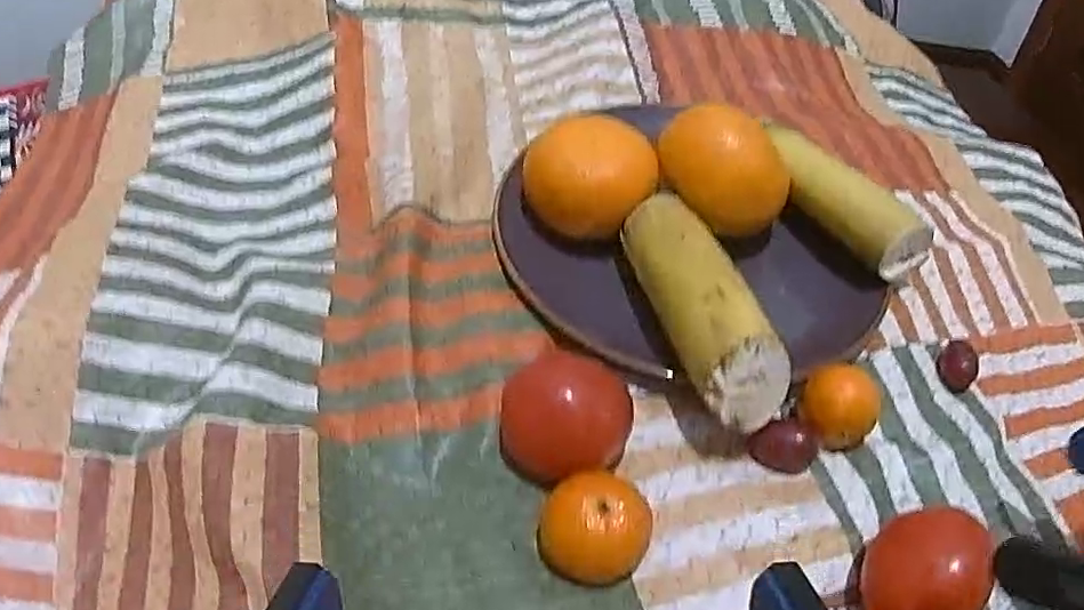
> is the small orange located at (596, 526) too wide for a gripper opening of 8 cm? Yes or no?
No.
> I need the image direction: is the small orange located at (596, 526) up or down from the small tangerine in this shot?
down
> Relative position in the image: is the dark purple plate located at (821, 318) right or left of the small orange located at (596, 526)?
right
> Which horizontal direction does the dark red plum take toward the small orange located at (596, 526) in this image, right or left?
left
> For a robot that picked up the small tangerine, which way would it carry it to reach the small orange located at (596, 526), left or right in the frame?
left
